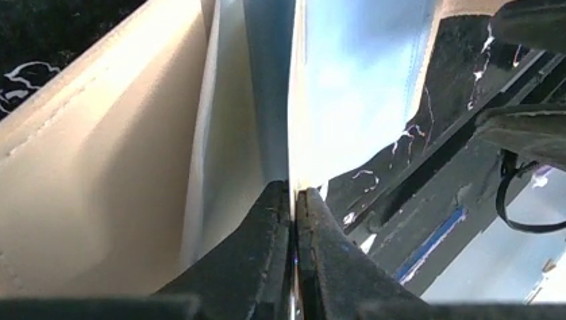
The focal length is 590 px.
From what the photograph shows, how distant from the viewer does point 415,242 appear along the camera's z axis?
13.14 inches

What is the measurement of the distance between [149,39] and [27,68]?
0.025m

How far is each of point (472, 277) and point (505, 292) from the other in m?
0.198

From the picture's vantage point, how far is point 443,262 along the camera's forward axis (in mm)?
383

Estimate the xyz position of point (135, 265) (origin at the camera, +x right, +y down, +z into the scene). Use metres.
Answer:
(-0.039, 0.028, 0.158)

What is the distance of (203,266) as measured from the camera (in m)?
0.092

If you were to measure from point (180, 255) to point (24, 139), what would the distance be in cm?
6.5

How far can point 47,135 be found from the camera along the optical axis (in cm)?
11.8

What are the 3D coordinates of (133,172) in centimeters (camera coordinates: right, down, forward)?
(-3.5, 0.3, 14.0)

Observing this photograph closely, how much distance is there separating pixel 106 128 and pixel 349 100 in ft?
0.268

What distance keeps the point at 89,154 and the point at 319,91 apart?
0.070 meters

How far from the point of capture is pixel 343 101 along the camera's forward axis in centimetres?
18.2

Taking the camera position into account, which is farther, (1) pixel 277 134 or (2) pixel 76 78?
(1) pixel 277 134

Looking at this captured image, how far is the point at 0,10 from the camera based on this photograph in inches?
3.93

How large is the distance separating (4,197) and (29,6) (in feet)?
0.128

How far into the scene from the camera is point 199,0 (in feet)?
0.412

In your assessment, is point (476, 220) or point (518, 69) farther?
point (476, 220)

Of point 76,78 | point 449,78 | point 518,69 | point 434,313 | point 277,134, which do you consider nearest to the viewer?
point 434,313

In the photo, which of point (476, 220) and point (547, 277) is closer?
point (476, 220)

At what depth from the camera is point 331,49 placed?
163 mm

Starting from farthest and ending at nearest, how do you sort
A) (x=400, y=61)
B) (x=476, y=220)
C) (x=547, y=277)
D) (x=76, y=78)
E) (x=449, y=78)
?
(x=547, y=277) → (x=476, y=220) → (x=449, y=78) → (x=400, y=61) → (x=76, y=78)

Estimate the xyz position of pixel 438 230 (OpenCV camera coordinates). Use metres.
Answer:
(0.092, 0.041, 0.346)

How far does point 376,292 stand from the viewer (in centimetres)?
8.2
